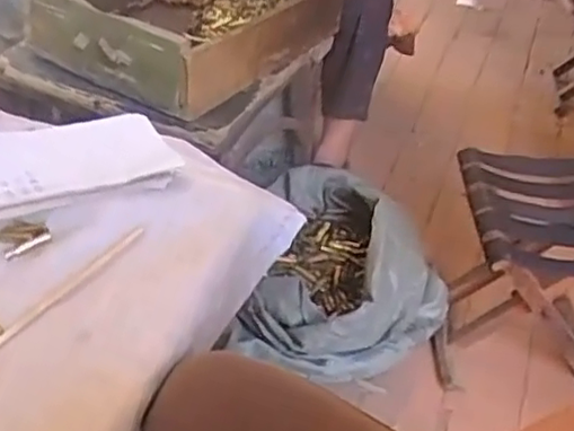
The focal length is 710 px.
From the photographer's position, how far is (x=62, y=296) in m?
0.510

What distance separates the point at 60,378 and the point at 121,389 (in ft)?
0.137

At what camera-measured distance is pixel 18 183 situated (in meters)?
0.584

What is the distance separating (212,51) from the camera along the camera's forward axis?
39.55 inches

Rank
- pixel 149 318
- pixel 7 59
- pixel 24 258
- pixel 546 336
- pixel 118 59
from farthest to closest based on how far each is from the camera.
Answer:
pixel 546 336 > pixel 7 59 > pixel 118 59 > pixel 24 258 > pixel 149 318

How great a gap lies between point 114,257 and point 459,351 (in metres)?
0.849

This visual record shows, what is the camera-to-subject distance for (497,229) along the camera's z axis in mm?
1095

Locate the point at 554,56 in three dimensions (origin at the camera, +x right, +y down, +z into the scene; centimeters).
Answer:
(86.5, -51.8, 239.8)

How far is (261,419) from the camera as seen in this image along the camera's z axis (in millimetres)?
435

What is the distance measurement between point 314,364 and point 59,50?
2.112 ft

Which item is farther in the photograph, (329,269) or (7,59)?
(329,269)

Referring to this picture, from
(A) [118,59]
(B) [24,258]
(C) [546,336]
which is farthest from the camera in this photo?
(C) [546,336]

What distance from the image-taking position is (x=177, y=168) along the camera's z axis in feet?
2.051

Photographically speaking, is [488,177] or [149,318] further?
[488,177]

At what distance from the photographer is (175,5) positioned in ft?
4.209

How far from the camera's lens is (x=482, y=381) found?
1.238 m

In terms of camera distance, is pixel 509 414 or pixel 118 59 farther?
pixel 509 414

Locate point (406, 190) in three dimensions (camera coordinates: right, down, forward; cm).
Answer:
(28.2, -6.1, 172.5)

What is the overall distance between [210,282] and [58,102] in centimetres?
64.3

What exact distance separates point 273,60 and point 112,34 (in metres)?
0.285

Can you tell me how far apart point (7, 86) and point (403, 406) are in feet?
2.714

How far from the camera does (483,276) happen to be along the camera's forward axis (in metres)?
1.300

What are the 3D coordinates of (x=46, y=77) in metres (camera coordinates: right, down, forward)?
(-0.379, -0.218, 1.080)
